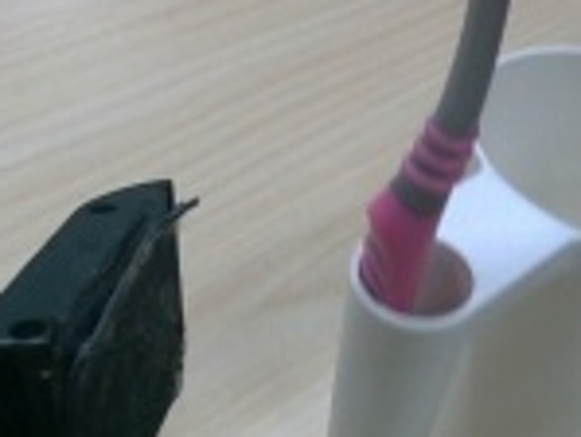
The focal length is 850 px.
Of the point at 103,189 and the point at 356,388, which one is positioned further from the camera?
the point at 103,189

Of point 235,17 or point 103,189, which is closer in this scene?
point 103,189

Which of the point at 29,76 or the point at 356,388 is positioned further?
the point at 29,76

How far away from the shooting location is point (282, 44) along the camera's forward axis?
0.376 m

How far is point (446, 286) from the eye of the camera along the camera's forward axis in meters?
0.155

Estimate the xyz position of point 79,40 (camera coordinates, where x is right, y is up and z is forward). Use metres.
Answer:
(-0.088, 0.075, 0.361)

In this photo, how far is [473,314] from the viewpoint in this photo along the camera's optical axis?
0.145m

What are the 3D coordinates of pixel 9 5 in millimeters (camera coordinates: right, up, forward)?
(-121, 93, 376)

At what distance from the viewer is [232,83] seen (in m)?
0.350

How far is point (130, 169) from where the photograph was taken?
30.5cm

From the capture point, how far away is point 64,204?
0.289 meters

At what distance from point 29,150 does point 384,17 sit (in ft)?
0.597

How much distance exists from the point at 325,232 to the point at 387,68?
0.364ft

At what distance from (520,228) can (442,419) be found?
7.5 cm

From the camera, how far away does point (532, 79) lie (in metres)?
0.206

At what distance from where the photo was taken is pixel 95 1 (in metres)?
0.385

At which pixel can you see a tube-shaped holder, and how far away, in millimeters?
[380,411], 158 millimeters

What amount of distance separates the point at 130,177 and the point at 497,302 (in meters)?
0.182
